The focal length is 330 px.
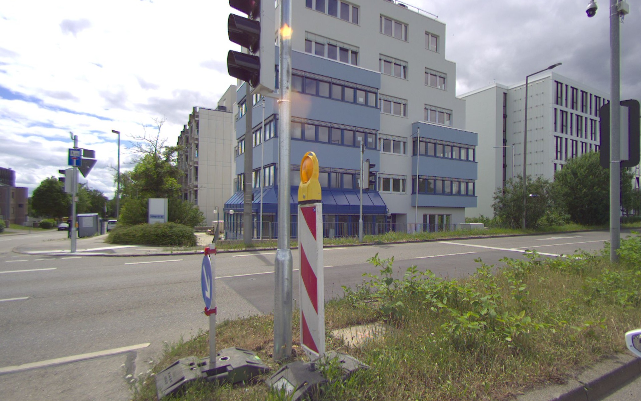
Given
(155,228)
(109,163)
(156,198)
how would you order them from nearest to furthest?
(155,228) < (156,198) < (109,163)

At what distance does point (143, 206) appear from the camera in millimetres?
17955

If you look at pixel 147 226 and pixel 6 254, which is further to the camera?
pixel 147 226

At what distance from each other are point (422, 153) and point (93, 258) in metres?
29.1

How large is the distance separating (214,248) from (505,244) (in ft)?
37.1

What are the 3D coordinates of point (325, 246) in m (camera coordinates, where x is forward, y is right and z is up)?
(12.48, 0.10, -1.60)

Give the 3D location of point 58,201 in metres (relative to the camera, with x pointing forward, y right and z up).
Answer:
(74.29, -59.85, 0.30)

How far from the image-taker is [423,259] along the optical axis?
9.27 m

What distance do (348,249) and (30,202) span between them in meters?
90.1

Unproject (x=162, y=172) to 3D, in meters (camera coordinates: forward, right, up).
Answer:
(18.78, -9.15, 1.67)

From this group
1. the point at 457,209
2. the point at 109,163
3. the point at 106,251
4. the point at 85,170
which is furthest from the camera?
the point at 457,209

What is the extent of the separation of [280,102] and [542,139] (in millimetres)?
51205

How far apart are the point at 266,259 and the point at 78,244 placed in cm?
1073

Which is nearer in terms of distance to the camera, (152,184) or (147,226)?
(147,226)

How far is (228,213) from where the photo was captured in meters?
32.3

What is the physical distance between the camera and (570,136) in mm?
45795

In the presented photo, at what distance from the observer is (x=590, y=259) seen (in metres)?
7.06

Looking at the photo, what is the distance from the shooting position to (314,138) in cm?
2705

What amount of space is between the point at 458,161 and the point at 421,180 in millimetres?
4556

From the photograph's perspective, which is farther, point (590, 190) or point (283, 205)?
point (590, 190)

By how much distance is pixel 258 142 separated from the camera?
91.7 ft

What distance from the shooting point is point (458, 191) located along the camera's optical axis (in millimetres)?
35556

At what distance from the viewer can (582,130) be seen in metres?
47.8
